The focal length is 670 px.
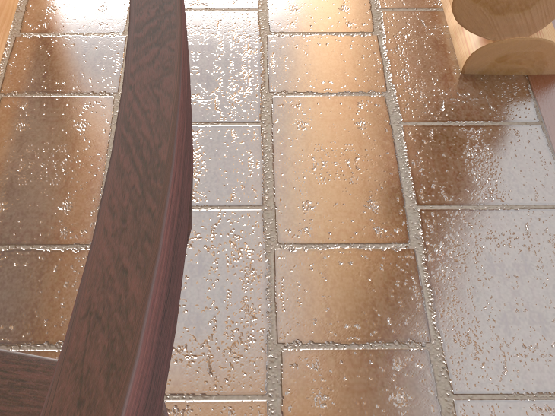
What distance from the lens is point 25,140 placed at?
1907 mm

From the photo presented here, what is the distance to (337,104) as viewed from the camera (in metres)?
2.03

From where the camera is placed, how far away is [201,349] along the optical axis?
1.56m

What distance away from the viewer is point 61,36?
2166 millimetres

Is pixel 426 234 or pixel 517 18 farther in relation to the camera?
pixel 517 18

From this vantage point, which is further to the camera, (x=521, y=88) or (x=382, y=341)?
(x=521, y=88)

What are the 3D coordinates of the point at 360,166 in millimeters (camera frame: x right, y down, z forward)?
(232, -115, 1895)

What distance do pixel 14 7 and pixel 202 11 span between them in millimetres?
630

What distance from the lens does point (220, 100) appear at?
2026 mm

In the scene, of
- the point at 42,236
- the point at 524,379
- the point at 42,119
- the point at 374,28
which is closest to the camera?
the point at 524,379

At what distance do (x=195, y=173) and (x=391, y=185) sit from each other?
1.78 feet

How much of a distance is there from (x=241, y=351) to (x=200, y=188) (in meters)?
0.49

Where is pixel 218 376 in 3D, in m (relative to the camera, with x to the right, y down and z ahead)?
(-0.13, 0.38, 1.52)

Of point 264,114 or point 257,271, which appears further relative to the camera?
point 264,114

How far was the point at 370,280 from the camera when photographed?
1687mm

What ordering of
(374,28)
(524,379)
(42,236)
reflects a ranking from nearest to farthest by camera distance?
(524,379) < (42,236) < (374,28)

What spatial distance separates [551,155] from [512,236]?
1.06 ft

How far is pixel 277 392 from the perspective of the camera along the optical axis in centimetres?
151

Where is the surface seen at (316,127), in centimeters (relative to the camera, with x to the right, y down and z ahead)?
(11, -24, 198)

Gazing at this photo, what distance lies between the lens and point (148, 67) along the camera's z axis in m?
0.21

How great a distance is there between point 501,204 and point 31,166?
1291 mm

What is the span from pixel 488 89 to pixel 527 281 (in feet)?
2.19

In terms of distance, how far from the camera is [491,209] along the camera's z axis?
1827mm
